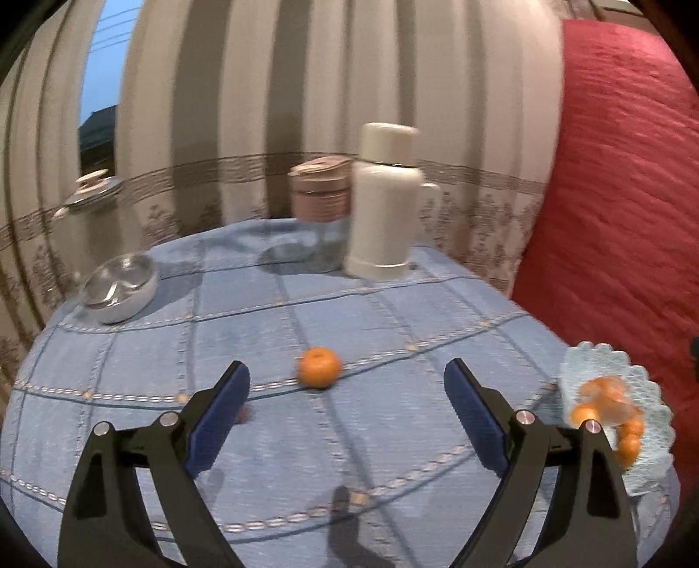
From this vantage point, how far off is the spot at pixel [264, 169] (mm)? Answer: 469 mm
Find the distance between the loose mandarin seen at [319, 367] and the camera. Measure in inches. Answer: 9 in
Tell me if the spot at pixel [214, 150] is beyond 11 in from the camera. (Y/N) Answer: Y
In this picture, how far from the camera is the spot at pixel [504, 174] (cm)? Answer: 71 cm
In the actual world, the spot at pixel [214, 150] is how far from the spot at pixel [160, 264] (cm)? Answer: 25 cm
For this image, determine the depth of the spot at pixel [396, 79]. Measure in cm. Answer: 51 cm
